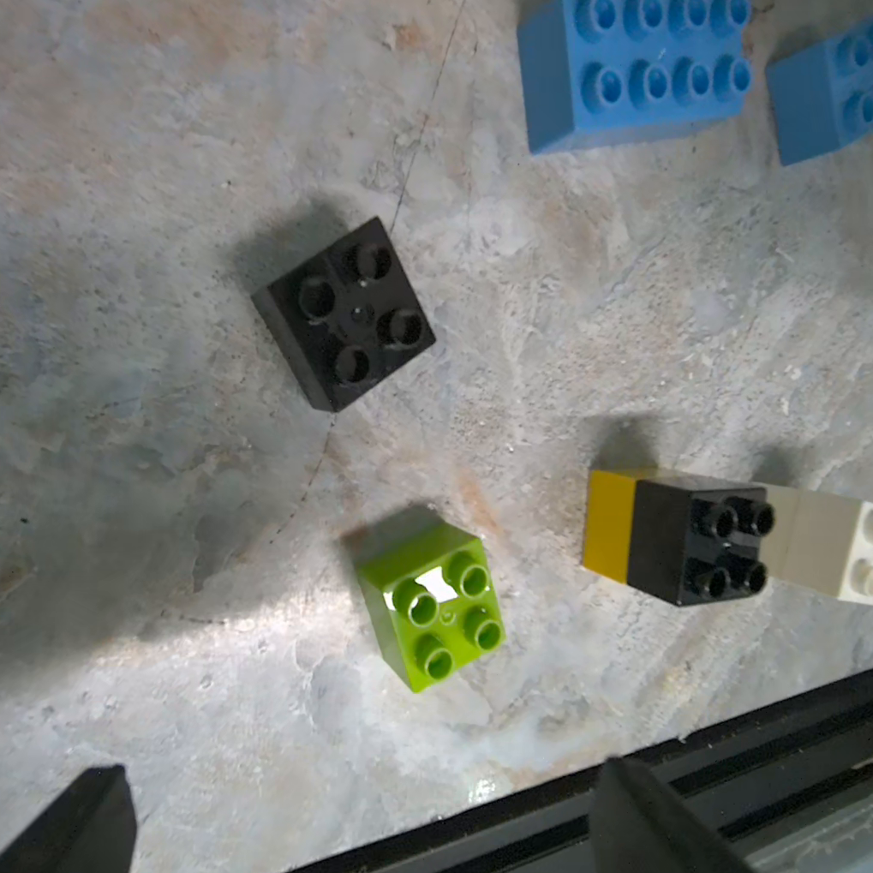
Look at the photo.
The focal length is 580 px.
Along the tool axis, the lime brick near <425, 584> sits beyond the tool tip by 6.1 centimeters.
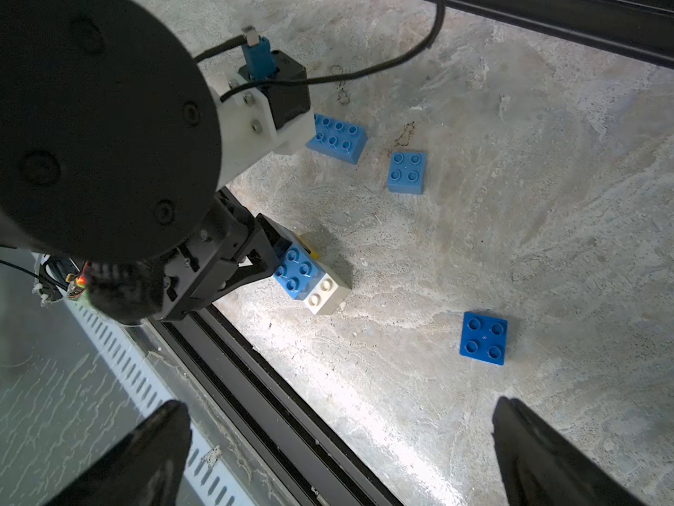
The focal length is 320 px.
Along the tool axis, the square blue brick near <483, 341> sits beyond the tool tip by 12.6 centimeters.
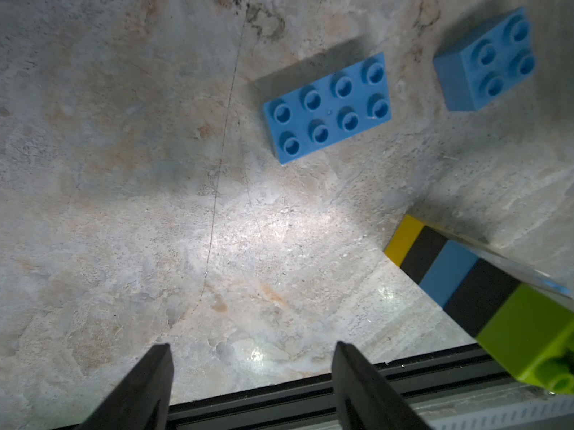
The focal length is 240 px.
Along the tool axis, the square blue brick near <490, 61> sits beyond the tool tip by 7.9 centimeters.
